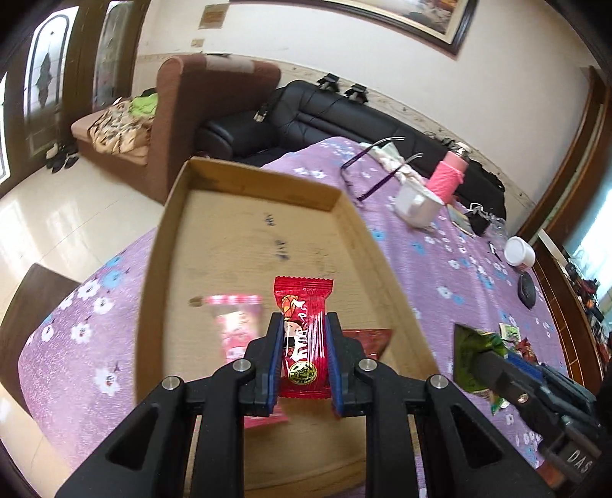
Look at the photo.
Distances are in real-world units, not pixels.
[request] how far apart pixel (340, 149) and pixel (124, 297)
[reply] approximately 56.7 cm
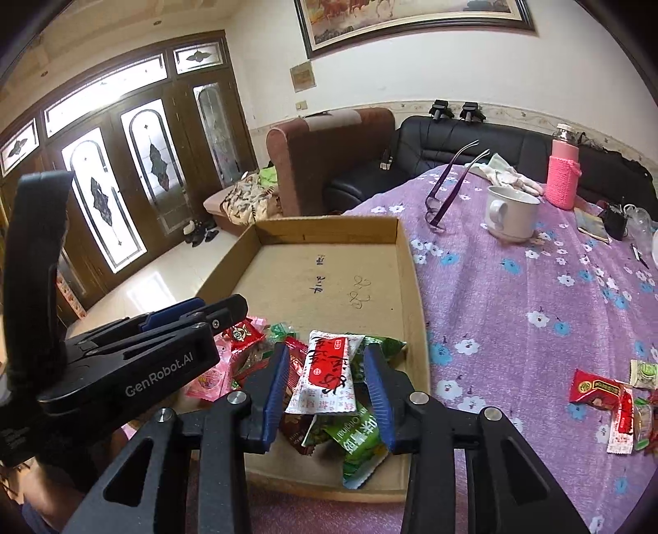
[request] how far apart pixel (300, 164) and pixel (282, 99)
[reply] approximately 169.6 cm
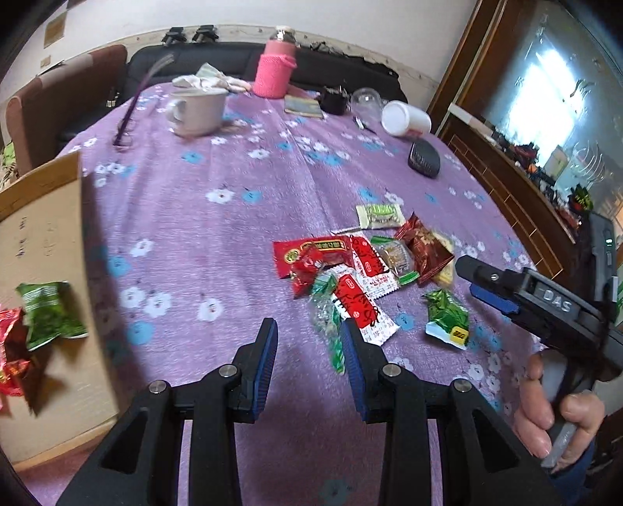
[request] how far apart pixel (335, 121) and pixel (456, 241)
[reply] approximately 33.8 cm
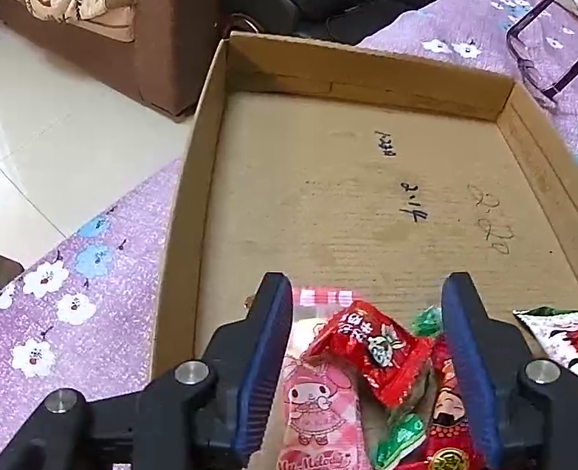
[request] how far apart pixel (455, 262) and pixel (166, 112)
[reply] approximately 143.8 cm
